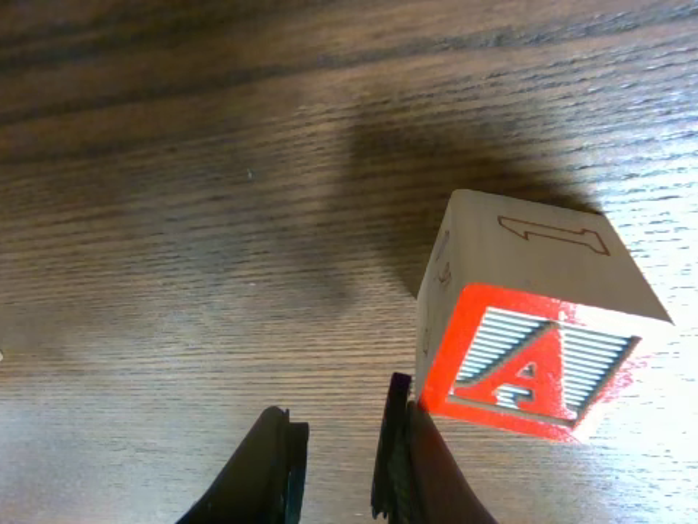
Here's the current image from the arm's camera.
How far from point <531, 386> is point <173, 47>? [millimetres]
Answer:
Around 87 millimetres.
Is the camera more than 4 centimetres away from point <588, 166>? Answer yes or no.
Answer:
yes
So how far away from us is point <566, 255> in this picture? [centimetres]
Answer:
Close to 8.0 centimetres.
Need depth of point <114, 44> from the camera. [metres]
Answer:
Its depth is about 0.085 metres.
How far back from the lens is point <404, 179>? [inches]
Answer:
Looks like 3.7 inches.
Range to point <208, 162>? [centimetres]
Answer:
Roughly 9.7 centimetres.
